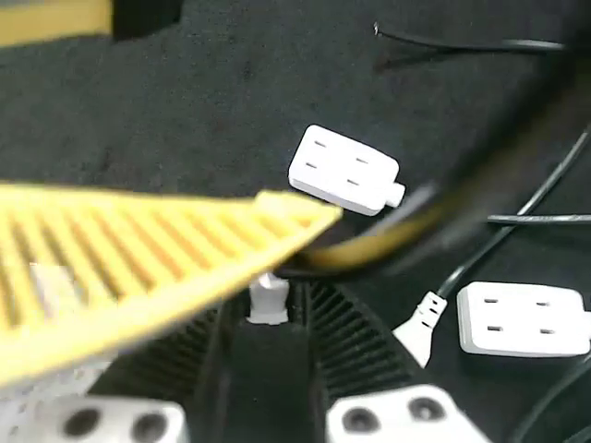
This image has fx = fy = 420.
Question: Compute the norm of the vector from the loose two-prong plug at pixel x=416, y=330 to the spot at x=446, y=95. (Unit: centimetres) Answer in JSON.
Answer: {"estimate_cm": 12.0}

Question: Check which of the loose two-prong plug at pixel x=416, y=330 and the small white plug at pixel x=269, y=301 is farther from the camera. Answer in JSON.
Answer: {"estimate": "loose two-prong plug"}

Question: The spot at x=497, y=358 closer than the spot at x=385, y=57? Answer in JSON.
Answer: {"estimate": true}

